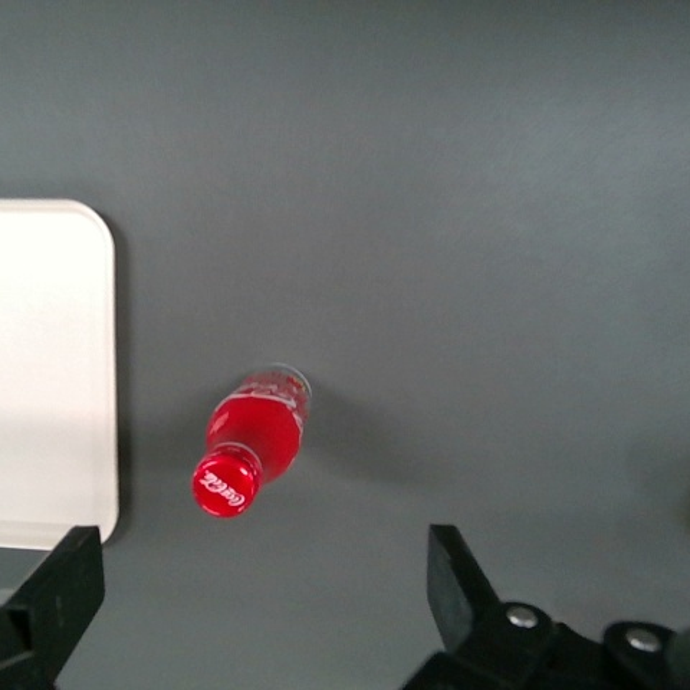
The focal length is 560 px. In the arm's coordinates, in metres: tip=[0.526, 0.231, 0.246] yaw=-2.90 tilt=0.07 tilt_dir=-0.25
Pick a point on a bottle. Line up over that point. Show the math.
Bottle: pixel (253, 434)
Going straight down, the gripper lands at: (296, 411)
Error right in the image ≈ -0.018 m
Error up in the image ≈ -0.001 m
Image right, in the arm's axes = (cos(yaw), sin(yaw)) = (cos(-2.90), sin(-2.90)) = (-0.971, -0.239)
Image up, in the arm's axes = (-sin(yaw), cos(yaw)) = (0.239, -0.971)
Move = error right * image right + error up * image up = -0.018 * (-0.971, -0.239) + (-0.001) * (0.239, -0.971) = (0.017, 0.005) m
Goal = tip + move = (0.526, 0.231) + (0.017, 0.005) = (0.543, 0.236) m
Distance to move = sqrt(0.017^2 + 0.005^2) = 0.018 m
Lined up before the move (within 0.02 m)? 0.018 < 0.02, so yes
